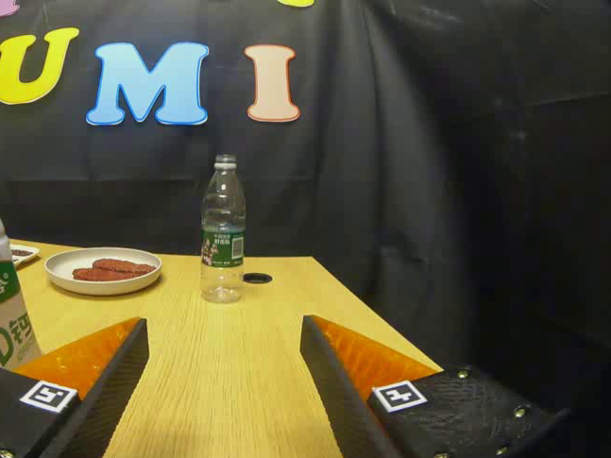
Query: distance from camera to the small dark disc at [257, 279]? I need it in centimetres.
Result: Roughly 53.2 cm.
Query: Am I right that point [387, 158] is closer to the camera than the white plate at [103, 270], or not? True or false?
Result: False.
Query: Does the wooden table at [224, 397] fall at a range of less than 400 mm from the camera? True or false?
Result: True.
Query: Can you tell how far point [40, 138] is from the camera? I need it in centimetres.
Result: Roughly 65.1 cm.
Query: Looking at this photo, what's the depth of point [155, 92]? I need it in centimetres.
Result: Roughly 74.8 cm.
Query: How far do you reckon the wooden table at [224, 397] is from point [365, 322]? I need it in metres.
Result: Roughly 0.220 m.
